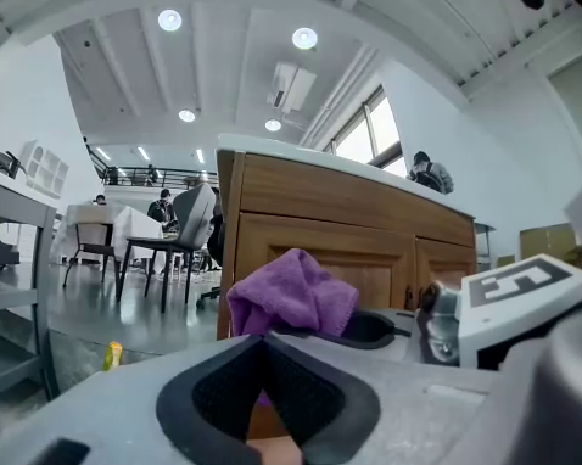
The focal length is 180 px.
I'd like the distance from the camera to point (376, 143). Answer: Its depth is about 154 inches.
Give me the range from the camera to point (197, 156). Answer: Close to 224 inches.
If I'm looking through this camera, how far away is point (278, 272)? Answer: The depth is 5 inches.
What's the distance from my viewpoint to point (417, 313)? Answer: About 5 inches.
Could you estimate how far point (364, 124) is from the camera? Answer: Somewhere near 169 inches.
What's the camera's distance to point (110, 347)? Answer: The camera is 12 inches from point (110, 347).
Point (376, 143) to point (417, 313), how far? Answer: Roughly 185 inches in a straight line.
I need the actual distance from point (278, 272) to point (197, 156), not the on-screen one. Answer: That's roughly 274 inches.
